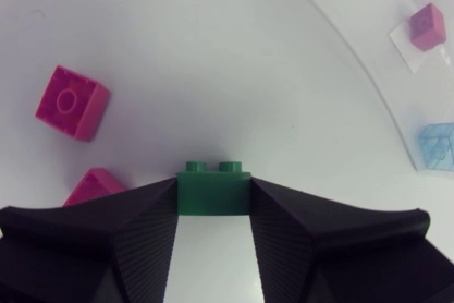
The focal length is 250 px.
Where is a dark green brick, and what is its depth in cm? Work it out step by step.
Position in the image: (215, 185)
Endpoints: (213, 170), (213, 215)
Span in pixels = 215 - 170 = 45 px
True span ~ 1.8 cm
Depth = focal length * true span / span in pixels = 250 * 1.8 / 45 = 10.0 cm
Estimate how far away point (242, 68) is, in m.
0.15
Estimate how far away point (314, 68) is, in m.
0.15
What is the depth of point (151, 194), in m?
0.07
